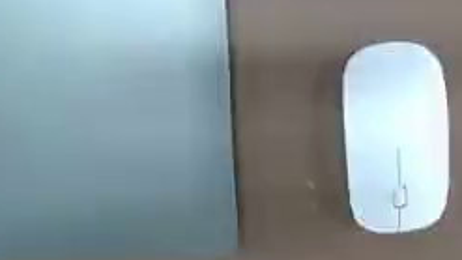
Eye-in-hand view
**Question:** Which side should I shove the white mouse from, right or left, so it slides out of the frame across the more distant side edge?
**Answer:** right

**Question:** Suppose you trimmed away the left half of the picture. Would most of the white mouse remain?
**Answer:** yes

